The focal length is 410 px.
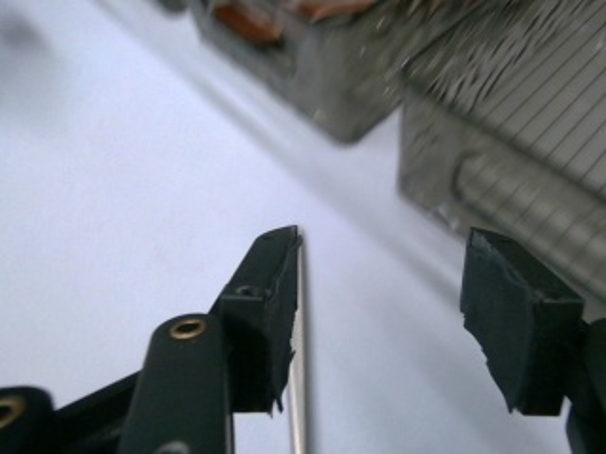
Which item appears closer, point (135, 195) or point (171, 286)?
point (171, 286)

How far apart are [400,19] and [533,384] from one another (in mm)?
168

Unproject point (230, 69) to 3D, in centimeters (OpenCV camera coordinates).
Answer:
(-4.7, -10.4, 27.5)

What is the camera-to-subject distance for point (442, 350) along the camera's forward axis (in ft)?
0.559

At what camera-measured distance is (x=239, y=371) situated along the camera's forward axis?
7.5cm

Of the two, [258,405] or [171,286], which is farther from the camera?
[171,286]

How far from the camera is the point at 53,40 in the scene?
31.8 cm

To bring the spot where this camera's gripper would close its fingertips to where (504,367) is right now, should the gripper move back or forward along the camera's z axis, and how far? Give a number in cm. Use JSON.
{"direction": "back", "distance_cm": 3.5}

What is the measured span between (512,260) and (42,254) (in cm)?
23.4

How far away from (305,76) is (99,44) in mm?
187

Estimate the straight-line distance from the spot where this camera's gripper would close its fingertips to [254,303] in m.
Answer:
0.049

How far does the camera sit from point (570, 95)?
22.4cm

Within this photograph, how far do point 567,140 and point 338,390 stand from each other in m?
0.177

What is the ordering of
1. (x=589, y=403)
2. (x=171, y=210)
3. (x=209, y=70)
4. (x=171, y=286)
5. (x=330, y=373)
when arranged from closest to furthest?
(x=589, y=403) → (x=330, y=373) → (x=171, y=286) → (x=171, y=210) → (x=209, y=70)

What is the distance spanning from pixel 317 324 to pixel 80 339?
0.112 meters

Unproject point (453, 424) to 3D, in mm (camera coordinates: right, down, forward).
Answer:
(59, 78, 157)

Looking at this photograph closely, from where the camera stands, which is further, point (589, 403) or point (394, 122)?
point (394, 122)

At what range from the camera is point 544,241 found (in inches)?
7.32

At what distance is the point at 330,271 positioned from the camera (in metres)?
0.197

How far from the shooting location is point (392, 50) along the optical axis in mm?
196

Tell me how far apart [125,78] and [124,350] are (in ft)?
0.603

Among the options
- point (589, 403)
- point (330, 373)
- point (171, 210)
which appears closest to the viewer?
point (589, 403)

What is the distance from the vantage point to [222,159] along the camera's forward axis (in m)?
0.240

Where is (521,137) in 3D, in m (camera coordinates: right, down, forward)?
(0.120, -0.049, 0.215)

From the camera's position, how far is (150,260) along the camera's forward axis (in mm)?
217

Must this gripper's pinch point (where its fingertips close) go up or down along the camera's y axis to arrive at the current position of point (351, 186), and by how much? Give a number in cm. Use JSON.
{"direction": "up", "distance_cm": 2.8}

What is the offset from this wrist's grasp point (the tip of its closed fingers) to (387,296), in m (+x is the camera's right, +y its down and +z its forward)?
(0.020, 0.025, 0.075)
